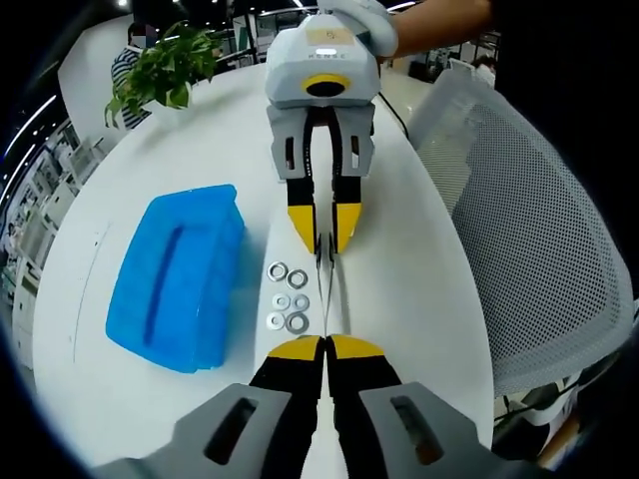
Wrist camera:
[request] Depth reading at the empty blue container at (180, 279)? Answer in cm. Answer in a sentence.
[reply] Relative to the camera, the empty blue container at (180, 279) sits at a depth of 18.5 centimetres.
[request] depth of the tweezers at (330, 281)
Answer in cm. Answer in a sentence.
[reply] In camera coordinates, the tweezers at (330, 281) has a depth of 18.4 centimetres.
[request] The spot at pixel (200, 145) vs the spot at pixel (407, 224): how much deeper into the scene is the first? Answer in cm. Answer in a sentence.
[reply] In this image, the spot at pixel (200, 145) is behind the spot at pixel (407, 224) by roughly 14.0 centimetres.
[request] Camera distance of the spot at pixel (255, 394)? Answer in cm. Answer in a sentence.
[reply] The spot at pixel (255, 394) is at a depth of 5.2 centimetres.
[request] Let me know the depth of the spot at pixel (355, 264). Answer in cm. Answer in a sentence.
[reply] The spot at pixel (355, 264) appears at a camera distance of 19.3 centimetres.
